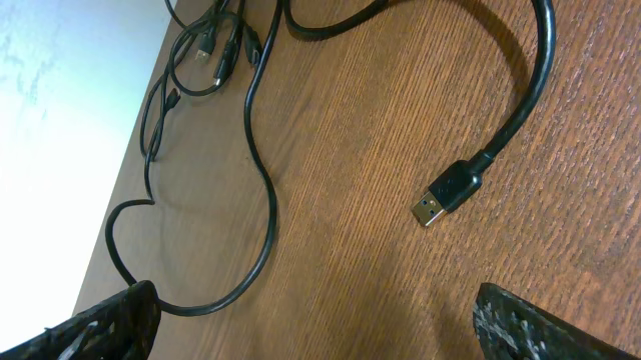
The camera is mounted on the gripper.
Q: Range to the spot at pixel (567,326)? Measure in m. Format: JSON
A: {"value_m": 0.067}
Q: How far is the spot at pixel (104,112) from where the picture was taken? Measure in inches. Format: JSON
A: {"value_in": 20.0}
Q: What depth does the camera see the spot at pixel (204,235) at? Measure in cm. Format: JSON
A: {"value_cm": 29.6}
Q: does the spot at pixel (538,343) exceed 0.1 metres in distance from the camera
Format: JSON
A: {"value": false}
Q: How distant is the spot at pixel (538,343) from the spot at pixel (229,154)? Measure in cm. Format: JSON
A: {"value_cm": 26.8}
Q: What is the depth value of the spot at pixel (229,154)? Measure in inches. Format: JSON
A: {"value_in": 11.7}
